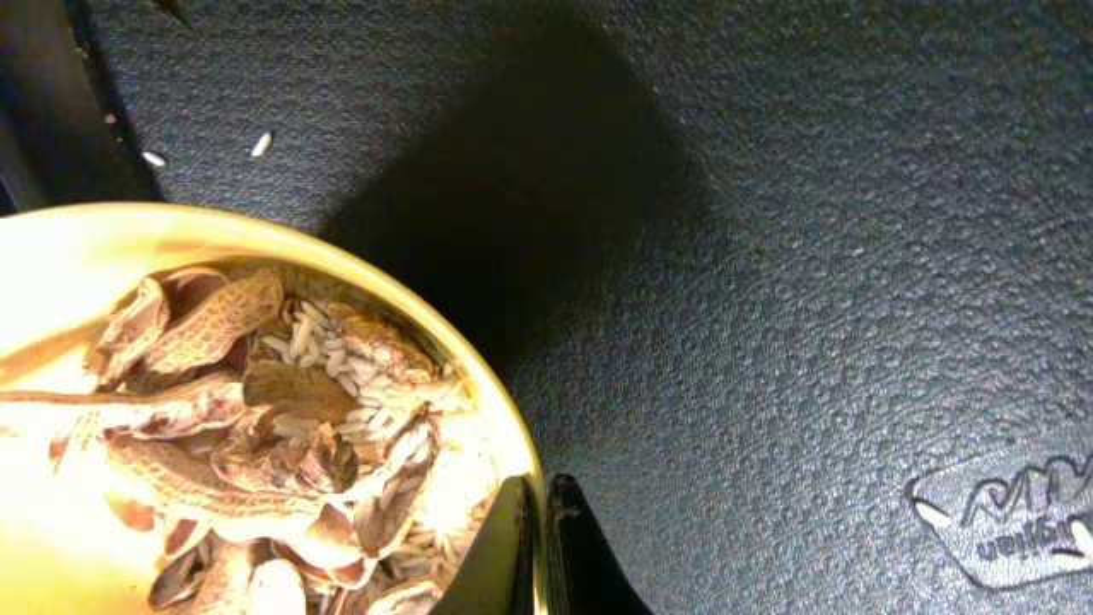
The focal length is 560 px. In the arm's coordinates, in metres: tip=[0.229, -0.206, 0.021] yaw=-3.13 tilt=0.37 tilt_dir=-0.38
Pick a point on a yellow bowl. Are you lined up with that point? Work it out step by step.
Yellow bowl: pixel (62, 520)
Going straight down, the gripper lands at: (590, 420)
Error right in the image ≈ -0.095 m
Error up in the image ≈ -0.014 m
Image right, in the arm's axes = (cos(yaw), sin(yaw)) = (cos(-3.13), sin(-3.13)) = (-1.000, -0.012)
Image up, in the arm's axes = (-sin(yaw), cos(yaw)) = (0.012, -1.000)
Move = error right × image right + error up × image up = -0.095 × (-1.000, -0.012) + (-0.014) × (0.012, -1.000) = (0.095, 0.015) m
New position = tip + move = (0.229, -0.206) + (0.095, 0.015) = (0.324, -0.191) m
Distance to move = √(0.095² + 0.015²) = 0.096 m
Lined up (within 0.02 m)? 0.096 ≥ 0.02, so no
